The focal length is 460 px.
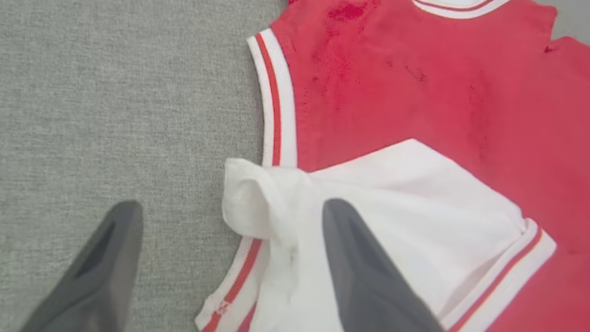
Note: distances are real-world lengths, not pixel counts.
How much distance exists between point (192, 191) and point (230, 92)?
5.9 cm

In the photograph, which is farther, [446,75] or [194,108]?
[446,75]

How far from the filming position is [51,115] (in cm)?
18.9

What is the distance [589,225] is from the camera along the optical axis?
27.0 cm

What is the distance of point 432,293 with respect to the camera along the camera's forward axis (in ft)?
0.627

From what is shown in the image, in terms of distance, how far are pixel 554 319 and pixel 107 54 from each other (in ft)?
0.815

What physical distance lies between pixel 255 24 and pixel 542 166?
7.24 inches

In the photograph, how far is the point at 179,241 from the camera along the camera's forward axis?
18.2cm

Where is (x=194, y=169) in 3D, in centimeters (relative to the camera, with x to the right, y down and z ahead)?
(-4.4, 0.1, 20.0)

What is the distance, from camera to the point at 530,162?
0.277 m

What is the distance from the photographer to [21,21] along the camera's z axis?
0.208 m

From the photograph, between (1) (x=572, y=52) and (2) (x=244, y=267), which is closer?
(2) (x=244, y=267)

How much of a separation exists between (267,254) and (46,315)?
0.116 meters

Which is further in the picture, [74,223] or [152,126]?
[152,126]

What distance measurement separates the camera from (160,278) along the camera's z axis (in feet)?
0.564

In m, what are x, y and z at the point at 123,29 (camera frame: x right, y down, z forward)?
(-0.086, -0.069, 0.225)

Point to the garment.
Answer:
(495, 111)

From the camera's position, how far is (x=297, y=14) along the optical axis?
0.250 meters
